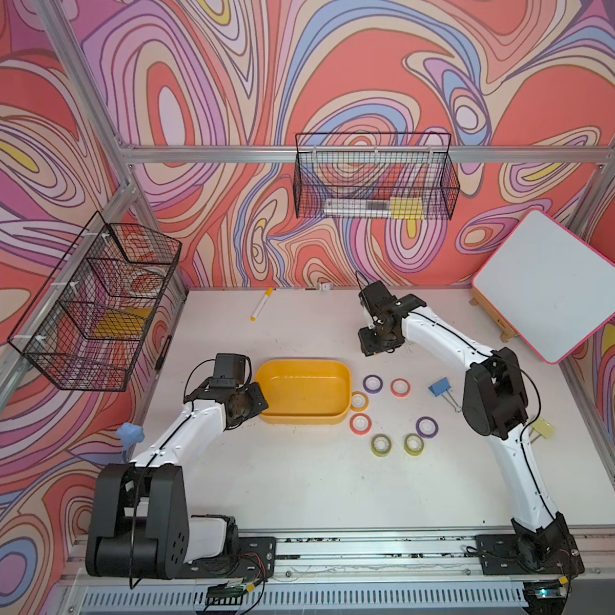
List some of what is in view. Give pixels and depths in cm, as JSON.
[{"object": "yellow item in left basket", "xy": [123, 322], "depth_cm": 72.5}, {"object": "blue cloth", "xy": [130, 434], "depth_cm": 67.0}]
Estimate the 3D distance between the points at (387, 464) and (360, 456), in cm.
6.5
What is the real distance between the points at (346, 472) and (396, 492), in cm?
12.1
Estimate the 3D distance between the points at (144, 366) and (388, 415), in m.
0.687
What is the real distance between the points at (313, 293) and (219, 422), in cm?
69.3
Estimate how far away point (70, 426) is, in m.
0.773
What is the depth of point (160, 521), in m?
0.418
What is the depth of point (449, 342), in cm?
65.0
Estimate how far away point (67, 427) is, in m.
0.767
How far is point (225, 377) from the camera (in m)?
0.705
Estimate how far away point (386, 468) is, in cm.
86.8
